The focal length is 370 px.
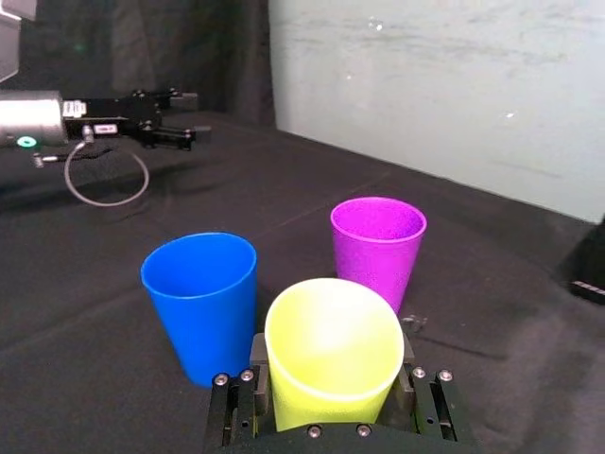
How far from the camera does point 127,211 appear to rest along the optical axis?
0.443 metres

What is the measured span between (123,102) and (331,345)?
0.377 metres

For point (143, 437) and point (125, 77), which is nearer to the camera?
point (143, 437)

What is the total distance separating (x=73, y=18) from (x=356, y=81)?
1.961ft

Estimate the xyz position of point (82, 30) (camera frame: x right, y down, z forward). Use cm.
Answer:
(-42.8, -38.7, 70.6)

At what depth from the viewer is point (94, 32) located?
0.718 metres

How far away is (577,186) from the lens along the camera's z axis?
62.4 cm

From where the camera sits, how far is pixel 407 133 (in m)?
0.839

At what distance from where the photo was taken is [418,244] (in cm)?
24.1

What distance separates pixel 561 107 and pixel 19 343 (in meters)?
0.764

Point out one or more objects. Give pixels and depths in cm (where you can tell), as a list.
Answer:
- blue cup (200, 303): 18.1 cm
- lime green cup (333, 351)
- purple cup (377, 246): 22.6 cm

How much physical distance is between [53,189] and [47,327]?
0.298 m

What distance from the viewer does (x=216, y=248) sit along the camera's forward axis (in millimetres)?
238

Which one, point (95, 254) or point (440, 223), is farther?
point (440, 223)

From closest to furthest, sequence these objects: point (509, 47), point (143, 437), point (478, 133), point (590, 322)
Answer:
point (143, 437) → point (590, 322) → point (509, 47) → point (478, 133)

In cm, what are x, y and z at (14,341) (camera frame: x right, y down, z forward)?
(-21.0, 7.8, 26.6)

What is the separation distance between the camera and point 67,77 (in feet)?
2.364

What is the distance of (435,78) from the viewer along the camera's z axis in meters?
0.748
